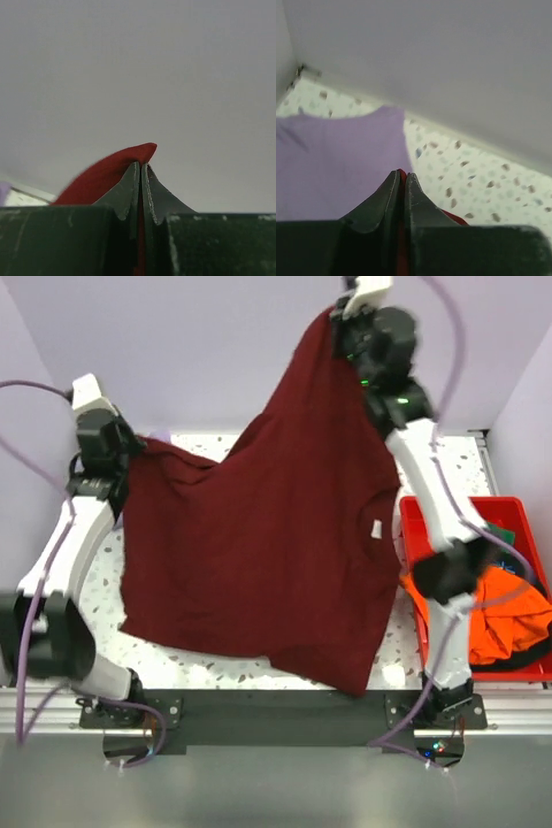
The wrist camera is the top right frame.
distance from the folded lavender t-shirt located at column 332, row 167 to the cloth located at column 402, row 175: 29.5 cm
estimated depth of the cloth located at column 402, row 175: 13.2 cm
depth to the folded lavender t-shirt located at column 332, row 167: 39.2 cm
Euclidean point column 343, row 140–point column 403, row 176: 31.5 cm
estimated depth of point column 439, row 14: 34.0 cm
depth reading for point column 300, row 150: 39.1 cm
point column 330, row 78 camera depth: 51.7 cm
point column 509, row 174 z distance from camera: 52.0 cm
